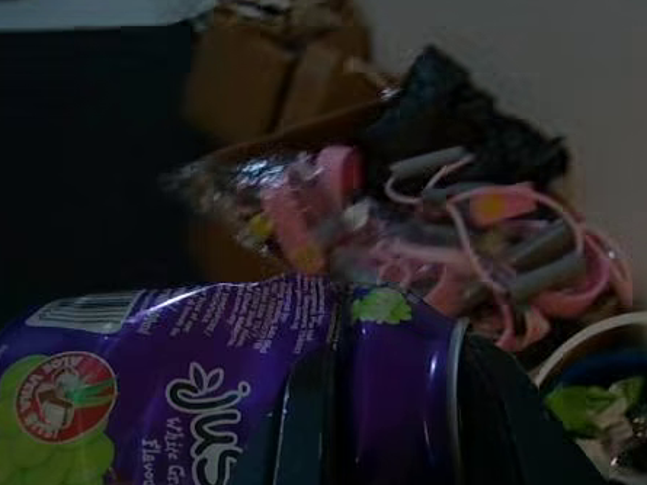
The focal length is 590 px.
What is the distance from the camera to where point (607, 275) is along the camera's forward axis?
70.3cm

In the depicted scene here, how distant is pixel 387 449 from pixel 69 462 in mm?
56

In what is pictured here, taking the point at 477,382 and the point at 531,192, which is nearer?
the point at 477,382

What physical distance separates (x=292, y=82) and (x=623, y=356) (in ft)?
2.647

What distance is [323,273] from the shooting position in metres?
0.734

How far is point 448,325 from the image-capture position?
101 mm

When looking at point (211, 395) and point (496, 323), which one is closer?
point (211, 395)

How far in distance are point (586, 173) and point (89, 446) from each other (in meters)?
0.853

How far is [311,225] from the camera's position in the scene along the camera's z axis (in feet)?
2.442

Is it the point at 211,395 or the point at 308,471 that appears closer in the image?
the point at 308,471

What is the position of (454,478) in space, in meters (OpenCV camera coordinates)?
(0.018, 0.033, 0.082)

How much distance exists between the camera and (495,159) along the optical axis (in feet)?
2.795

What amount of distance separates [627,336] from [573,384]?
0.095m

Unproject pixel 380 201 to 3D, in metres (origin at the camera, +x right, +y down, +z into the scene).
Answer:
(0.081, -0.058, 0.844)

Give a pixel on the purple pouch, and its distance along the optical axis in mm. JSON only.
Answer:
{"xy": [134, 427], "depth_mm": 103}

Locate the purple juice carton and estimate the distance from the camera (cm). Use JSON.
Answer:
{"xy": [163, 436], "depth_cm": 10.1}

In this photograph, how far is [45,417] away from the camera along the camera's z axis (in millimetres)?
108

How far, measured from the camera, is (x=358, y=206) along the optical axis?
82.0cm

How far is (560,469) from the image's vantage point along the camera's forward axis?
0.071 meters
